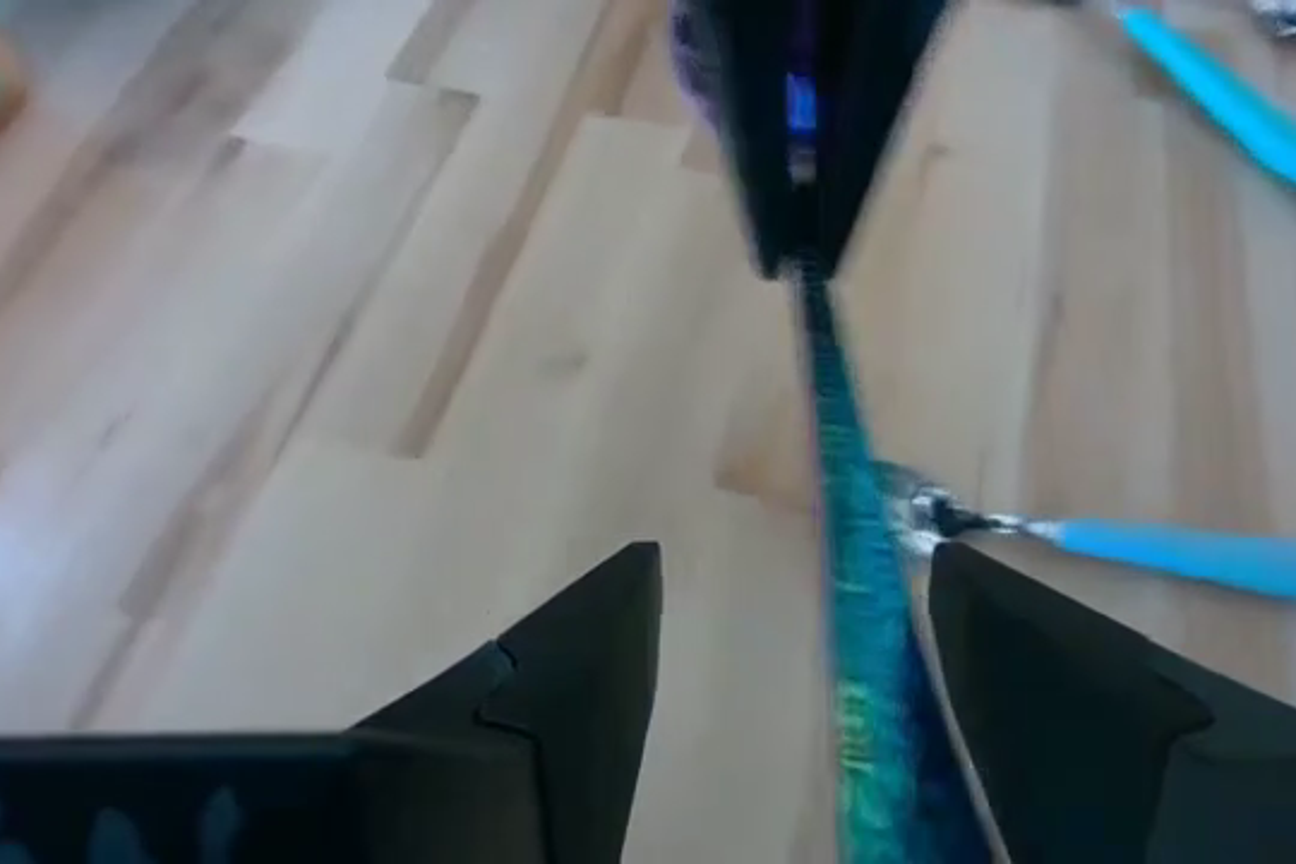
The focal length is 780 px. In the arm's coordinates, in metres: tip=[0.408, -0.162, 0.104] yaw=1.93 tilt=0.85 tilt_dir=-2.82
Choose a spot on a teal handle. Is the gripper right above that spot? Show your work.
Teal handle: pixel (1266, 565)
Spot straight below the gripper: (752, 709)
Offset right in the picture ≈ 0.144 m
Offset up in the picture ≈ 0.036 m
Picture right, in the arm's axes = (cos(yaw), sin(yaw)) = (cos(1.93), sin(1.93)) = (-0.352, 0.936)
Picture up, in the arm's axes = (-sin(yaw), cos(yaw)) = (-0.936, -0.352)
Move = offset right × picture right + offset up × picture up = 0.144 × (-0.352, 0.936) + 0.036 × (-0.936, -0.352) = (-0.084, 0.122) m
New position = tip + move = (0.408, -0.162) + (-0.084, 0.122) = (0.324, -0.040) m
Distance to move = √((-0.084)² + 0.122²) = 0.148 m
Lined up (within 0.02 m)? 0.148 ≥ 0.02, so no
